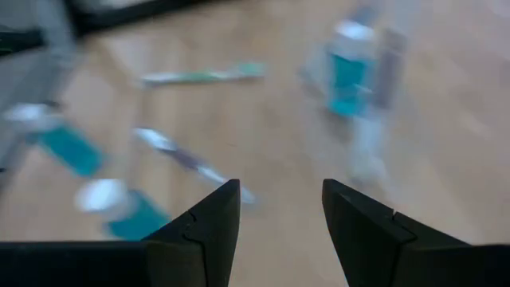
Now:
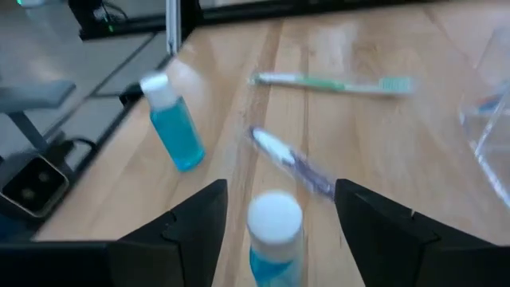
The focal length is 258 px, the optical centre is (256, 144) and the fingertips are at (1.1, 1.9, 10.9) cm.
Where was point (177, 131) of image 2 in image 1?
[69, 147]
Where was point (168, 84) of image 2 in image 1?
[45, 112]
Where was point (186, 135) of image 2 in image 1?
[78, 148]
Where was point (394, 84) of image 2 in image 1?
[249, 68]
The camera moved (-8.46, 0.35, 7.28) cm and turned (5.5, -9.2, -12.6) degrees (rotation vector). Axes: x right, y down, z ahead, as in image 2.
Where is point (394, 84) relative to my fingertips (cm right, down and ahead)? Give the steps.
Match in image 1: (249, 68)
Lens distortion: small
Without the rotation = (249, 68) rotated by (-5.5, 9.2, 12.6) degrees = (304, 98)
Disparity in x = 304 − 394 = -90 px
Pixels from centre = 304 − 256 = 48 px
Depth = (focal length × move right − pixels from centre × move ahead) ÷ disparity = (258 × (-8.46) − 48 × 7.28) ÷ (-90) = (-2182.68 − 349.44) ÷ (-90) = -2532.12 ÷ (-90) = 28.1 cm
Right of the camera ≈ 15.2 cm
Down from the camera ≈ -6.5 cm
From the fingertips = (right, down, depth) − fingertips = (15.2, -6.5, 28.1) − (1.1, 1.9, 10.9) = (14.1, -8.4, 17.2) cm
Would the fingertips close on that exact spot? no
